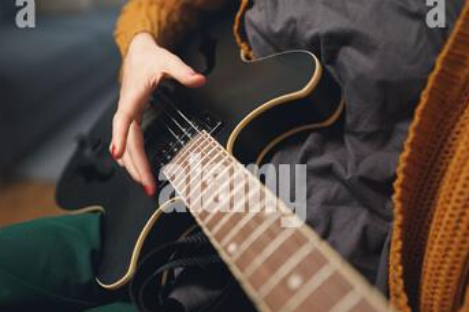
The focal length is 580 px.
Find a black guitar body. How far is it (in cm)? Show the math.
Pixel: (218, 111)
Edge pixels: (70, 210), (311, 54)
Apparent size = sqrt((311 - 70)^2 + (210 - 54)^2) = 287 px
Actual size ≈ 30.5 cm
Depth = focal length * actual size / apparent size = 580 * 30.5 / 287 = 61.6 cm
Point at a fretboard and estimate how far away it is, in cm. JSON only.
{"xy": [296, 277], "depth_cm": 38.4}
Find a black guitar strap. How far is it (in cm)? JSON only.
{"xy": [193, 294], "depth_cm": 55.7}
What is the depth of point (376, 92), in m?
0.530
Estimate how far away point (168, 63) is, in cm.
61.9
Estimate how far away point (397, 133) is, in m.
0.534
